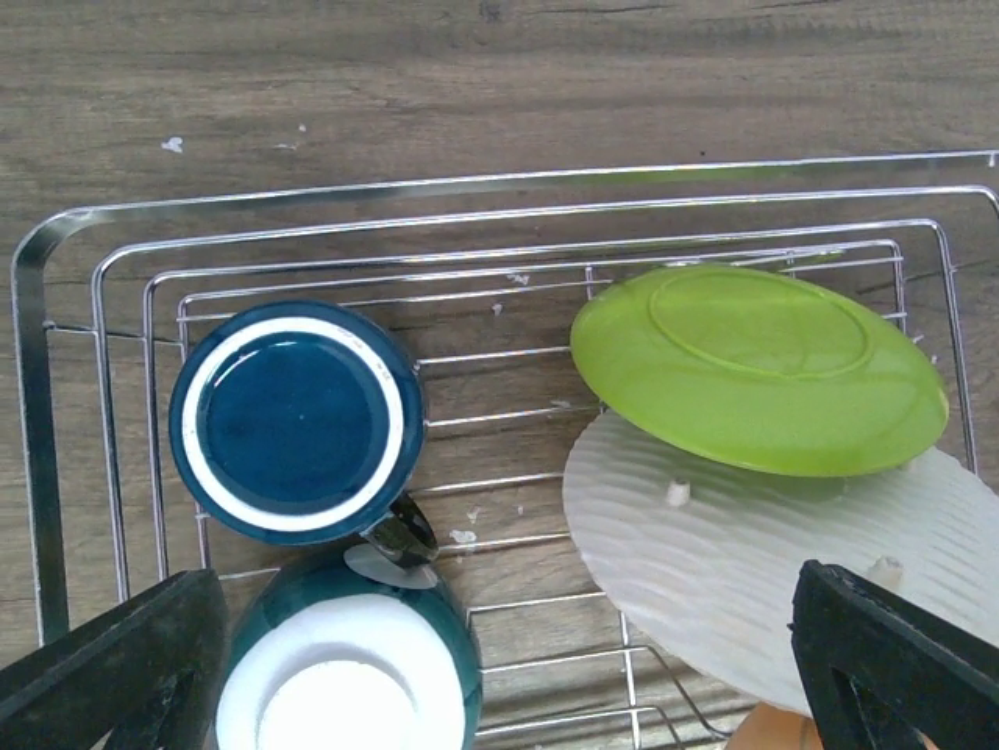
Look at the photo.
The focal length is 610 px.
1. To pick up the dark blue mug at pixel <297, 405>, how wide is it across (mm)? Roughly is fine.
80 millimetres
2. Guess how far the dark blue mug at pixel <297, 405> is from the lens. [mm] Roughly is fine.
199 millimetres
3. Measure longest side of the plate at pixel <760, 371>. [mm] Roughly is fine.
150 millimetres
